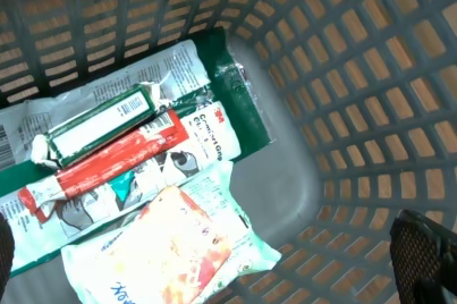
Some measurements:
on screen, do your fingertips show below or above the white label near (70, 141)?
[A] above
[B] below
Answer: B
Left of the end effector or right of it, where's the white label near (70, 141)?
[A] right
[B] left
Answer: B
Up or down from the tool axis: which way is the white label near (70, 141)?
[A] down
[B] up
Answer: A
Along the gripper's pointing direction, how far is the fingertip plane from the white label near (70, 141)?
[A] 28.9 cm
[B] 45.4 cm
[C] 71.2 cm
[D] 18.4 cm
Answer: D
